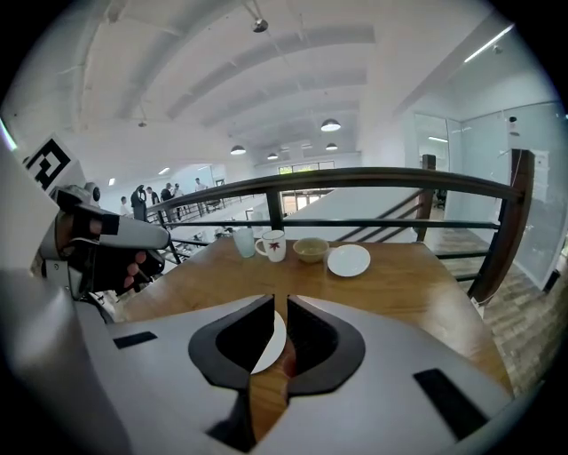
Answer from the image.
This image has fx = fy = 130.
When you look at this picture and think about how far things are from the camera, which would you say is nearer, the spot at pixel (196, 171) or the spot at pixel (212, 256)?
The spot at pixel (212, 256)
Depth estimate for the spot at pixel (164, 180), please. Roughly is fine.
3.3 m
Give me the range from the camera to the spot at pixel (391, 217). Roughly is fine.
1.6 m
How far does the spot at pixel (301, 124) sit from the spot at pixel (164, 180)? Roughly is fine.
4.7 m
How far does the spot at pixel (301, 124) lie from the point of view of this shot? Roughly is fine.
3.6 m
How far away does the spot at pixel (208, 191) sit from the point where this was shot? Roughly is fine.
0.7 m
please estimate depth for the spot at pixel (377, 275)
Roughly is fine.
0.3 m
